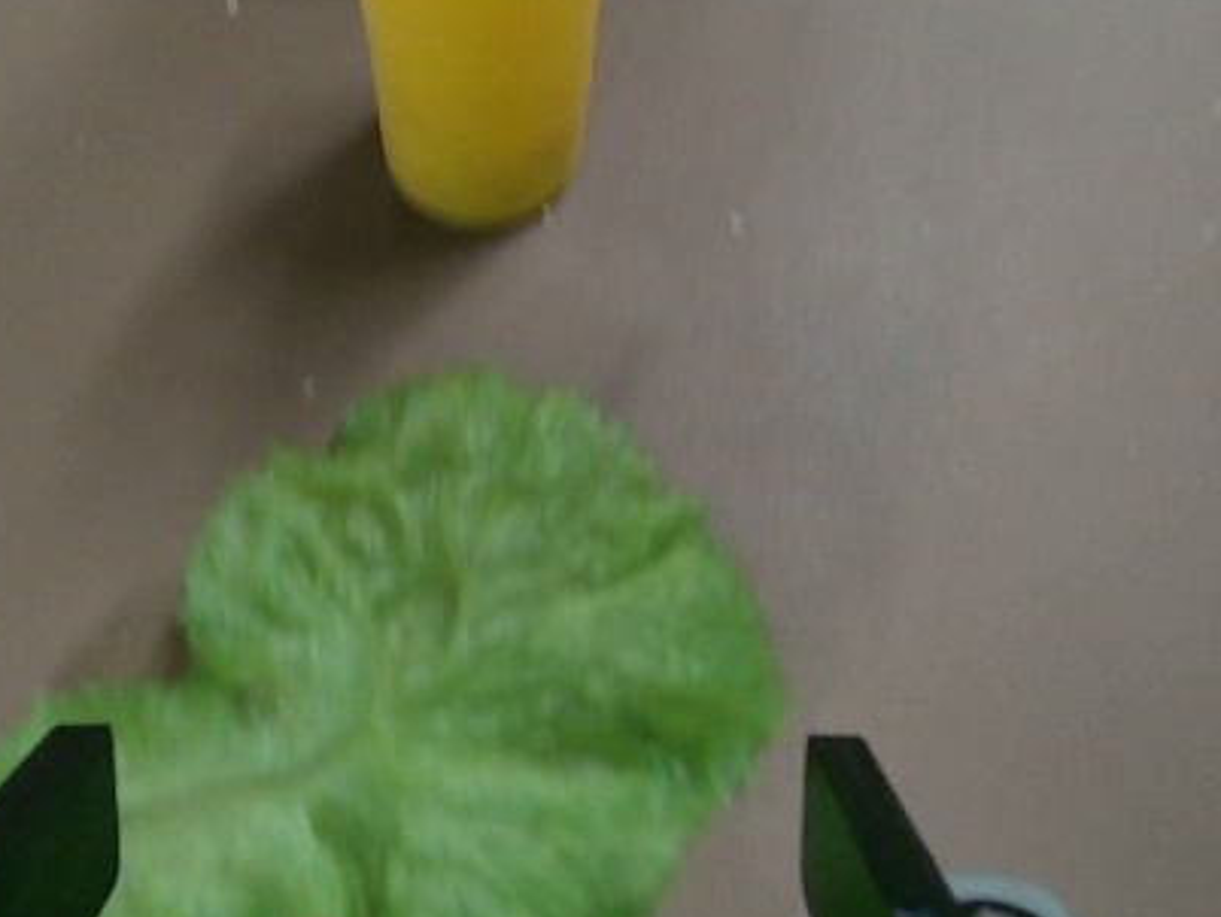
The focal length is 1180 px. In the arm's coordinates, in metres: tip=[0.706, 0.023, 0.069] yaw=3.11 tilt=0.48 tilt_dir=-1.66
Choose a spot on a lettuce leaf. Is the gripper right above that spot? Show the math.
Lettuce leaf: pixel (454, 693)
Spot straight below the gripper: (479, 762)
Error right in the image ≈ -0.004 m
Error up in the image ≈ 0.013 m
Image right, in the arm's axes = (cos(yaw), sin(yaw)) = (cos(3.11), sin(3.11)) = (-1.000, 0.032)
Image up, in the arm's axes = (-sin(yaw), cos(yaw)) = (-0.032, -1.000)
Move = error right × image right + error up × image up = -0.004 × (-1.000, 0.032) + 0.013 × (-0.032, -1.000) = (0.004, -0.013) m
Target = tip + move = (0.706, 0.023) + (0.004, -0.013) = (0.710, 0.010) m
Length of the move = √(0.004² + (-0.013)²) = 0.014 m
Lined up (within 0.02 m)? 0.014 < 0.02, so yes
